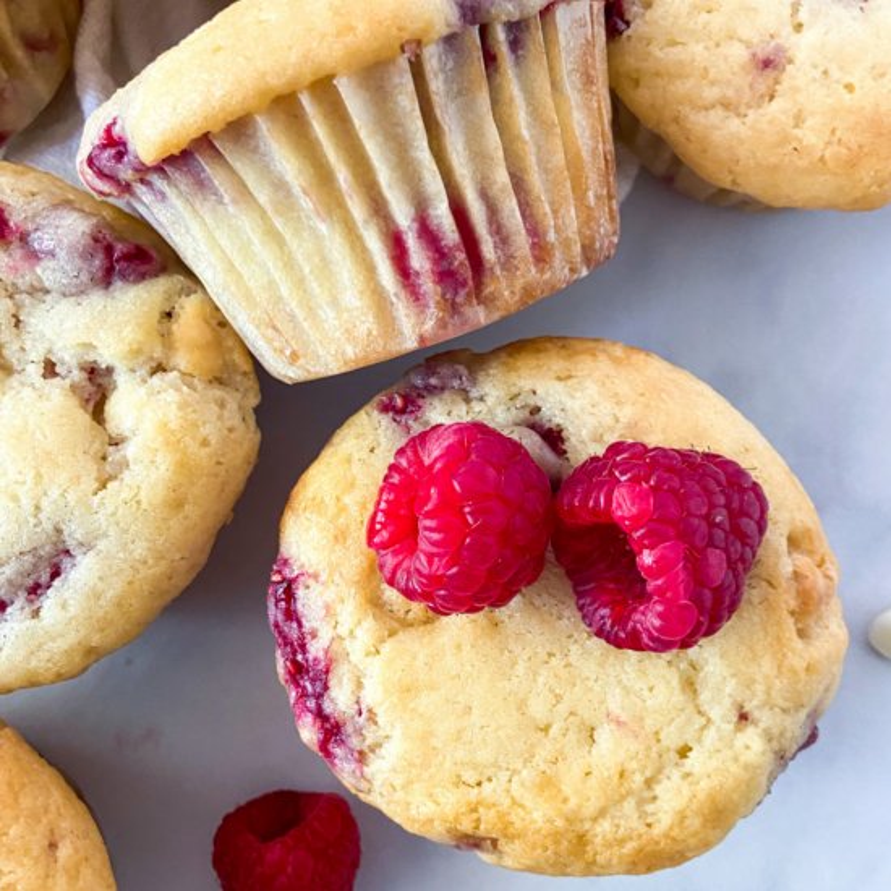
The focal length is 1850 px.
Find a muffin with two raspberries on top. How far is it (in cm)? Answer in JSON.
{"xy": [556, 606], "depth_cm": 22.8}
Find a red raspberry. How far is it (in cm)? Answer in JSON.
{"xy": [658, 543], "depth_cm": 20.7}
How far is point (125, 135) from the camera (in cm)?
21.6
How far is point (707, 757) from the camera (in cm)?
22.5
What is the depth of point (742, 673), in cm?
22.6
